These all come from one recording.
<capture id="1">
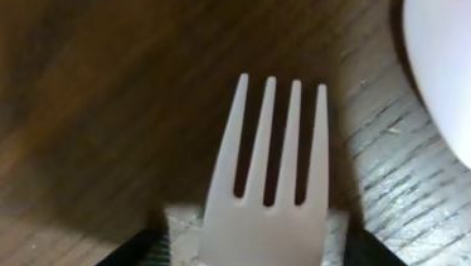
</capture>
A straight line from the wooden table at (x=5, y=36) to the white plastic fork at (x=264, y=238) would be six centimetres long.
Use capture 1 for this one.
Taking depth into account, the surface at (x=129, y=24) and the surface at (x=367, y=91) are five centimetres apart.
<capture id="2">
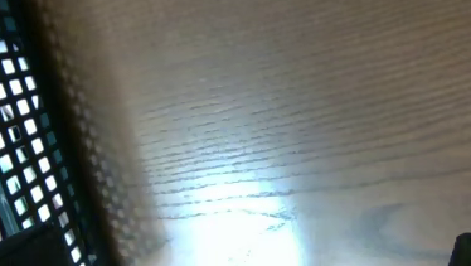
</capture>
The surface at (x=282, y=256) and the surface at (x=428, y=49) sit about seventeen centimetres from each other.
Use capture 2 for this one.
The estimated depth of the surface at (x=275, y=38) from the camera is twenty-five centimetres.
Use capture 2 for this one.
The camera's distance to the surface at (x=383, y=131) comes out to twenty-five centimetres.
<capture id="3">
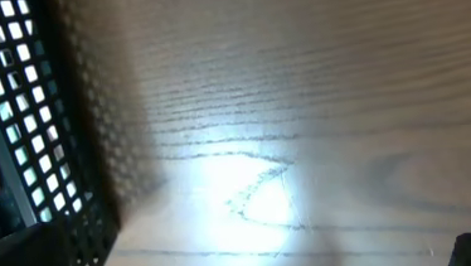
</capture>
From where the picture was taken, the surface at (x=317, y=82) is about twenty-five centimetres away.
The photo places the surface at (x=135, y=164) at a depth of twenty-nine centimetres.
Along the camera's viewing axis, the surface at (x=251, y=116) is twenty-six centimetres out.
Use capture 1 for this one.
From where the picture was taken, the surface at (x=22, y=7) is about eight centimetres away.
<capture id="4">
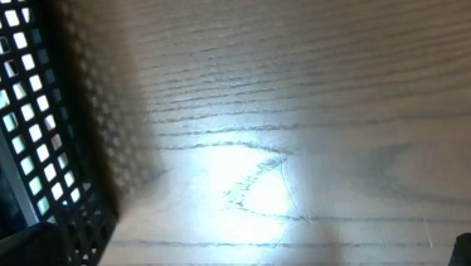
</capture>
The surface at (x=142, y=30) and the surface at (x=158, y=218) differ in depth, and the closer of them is the surface at (x=142, y=30).
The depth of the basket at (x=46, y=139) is twenty-four centimetres.
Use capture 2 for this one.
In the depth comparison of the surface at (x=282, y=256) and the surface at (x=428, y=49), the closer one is the surface at (x=428, y=49).
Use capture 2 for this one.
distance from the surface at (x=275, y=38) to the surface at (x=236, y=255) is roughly fifteen centimetres
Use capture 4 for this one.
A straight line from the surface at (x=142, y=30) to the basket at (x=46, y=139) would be eight centimetres long.
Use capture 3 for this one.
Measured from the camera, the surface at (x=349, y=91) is twenty-four centimetres away.
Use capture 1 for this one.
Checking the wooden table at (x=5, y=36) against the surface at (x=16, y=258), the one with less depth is the wooden table at (x=5, y=36).
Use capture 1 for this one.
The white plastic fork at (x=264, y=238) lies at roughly eight centimetres from the camera.
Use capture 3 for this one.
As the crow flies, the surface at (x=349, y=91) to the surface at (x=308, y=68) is three centimetres.
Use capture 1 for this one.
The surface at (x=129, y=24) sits eight centimetres from the camera.
